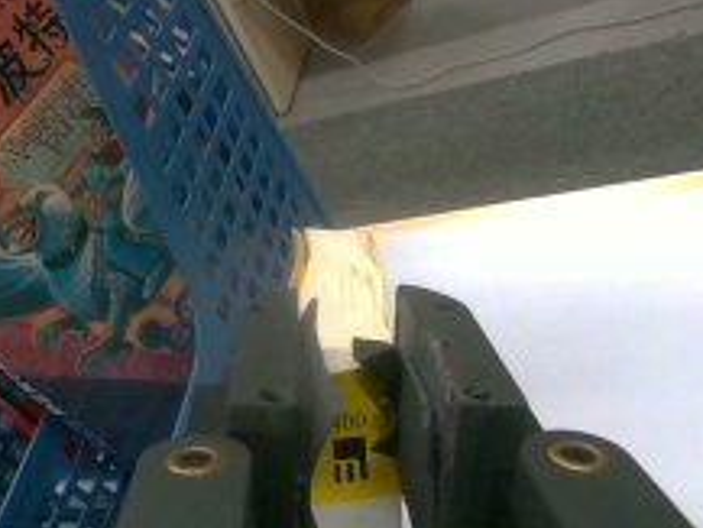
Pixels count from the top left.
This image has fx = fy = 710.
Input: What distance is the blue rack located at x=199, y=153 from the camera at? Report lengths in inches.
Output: Roughly 13.0 inches.
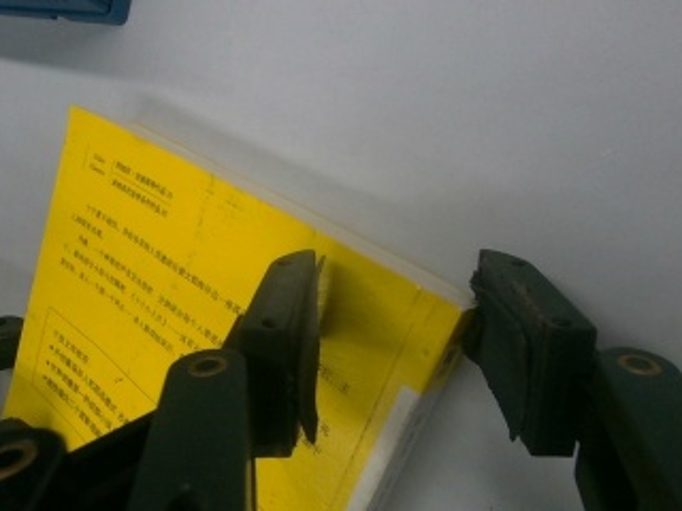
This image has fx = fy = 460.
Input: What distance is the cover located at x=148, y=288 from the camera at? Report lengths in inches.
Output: Roughly 5.7 inches.
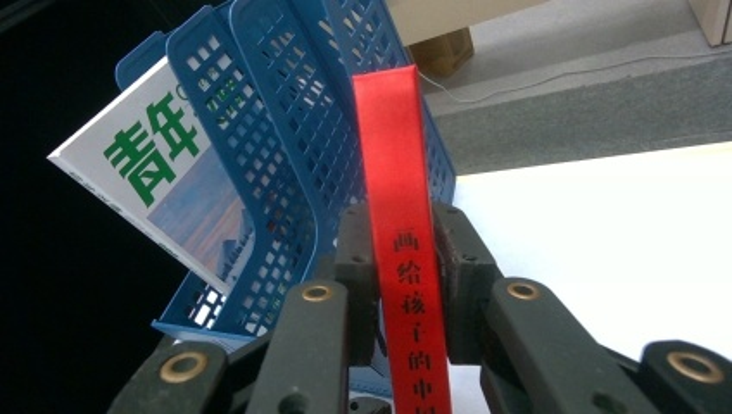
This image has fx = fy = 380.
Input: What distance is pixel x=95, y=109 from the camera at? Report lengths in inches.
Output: Roughly 43.5 inches.
